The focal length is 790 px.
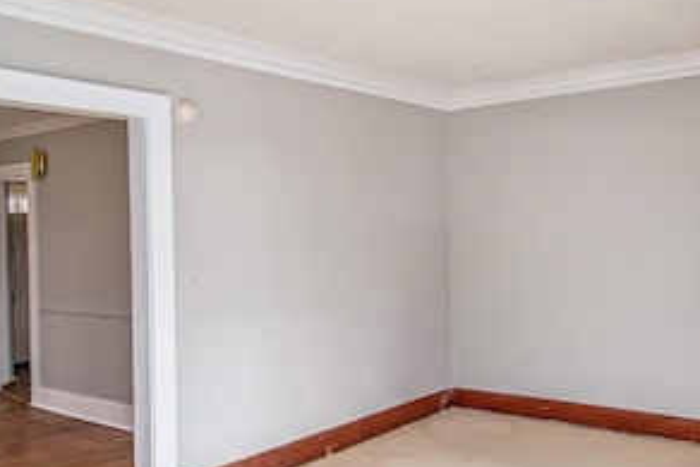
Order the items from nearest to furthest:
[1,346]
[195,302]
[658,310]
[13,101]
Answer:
[13,101]
[195,302]
[658,310]
[1,346]

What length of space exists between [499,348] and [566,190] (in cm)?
127

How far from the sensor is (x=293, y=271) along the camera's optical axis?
474 centimetres

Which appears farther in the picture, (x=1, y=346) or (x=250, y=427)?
(x=1, y=346)

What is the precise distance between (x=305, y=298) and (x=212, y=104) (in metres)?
1.26

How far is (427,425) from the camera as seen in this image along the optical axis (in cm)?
547

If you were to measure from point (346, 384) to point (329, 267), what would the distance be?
0.78m

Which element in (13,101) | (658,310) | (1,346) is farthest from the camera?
(1,346)

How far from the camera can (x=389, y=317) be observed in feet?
17.9

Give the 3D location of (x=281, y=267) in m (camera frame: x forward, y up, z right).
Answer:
(4.67, -0.21, -0.38)

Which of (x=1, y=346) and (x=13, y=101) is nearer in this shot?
(x=13, y=101)

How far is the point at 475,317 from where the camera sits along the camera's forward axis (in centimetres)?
588

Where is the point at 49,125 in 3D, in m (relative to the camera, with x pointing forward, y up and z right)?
(6.67, 0.82, -2.35)

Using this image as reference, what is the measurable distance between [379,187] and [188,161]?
1644 millimetres

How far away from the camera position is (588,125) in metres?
5.29

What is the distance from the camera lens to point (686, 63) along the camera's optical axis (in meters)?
4.75

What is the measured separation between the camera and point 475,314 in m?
5.88

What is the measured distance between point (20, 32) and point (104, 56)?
1.26ft

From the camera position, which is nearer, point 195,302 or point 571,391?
point 195,302

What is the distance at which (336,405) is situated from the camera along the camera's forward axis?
499cm

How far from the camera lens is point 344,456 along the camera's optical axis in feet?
15.7

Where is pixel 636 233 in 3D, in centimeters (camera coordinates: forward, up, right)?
(505, 0, 190)

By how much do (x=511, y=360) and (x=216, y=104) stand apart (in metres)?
2.82
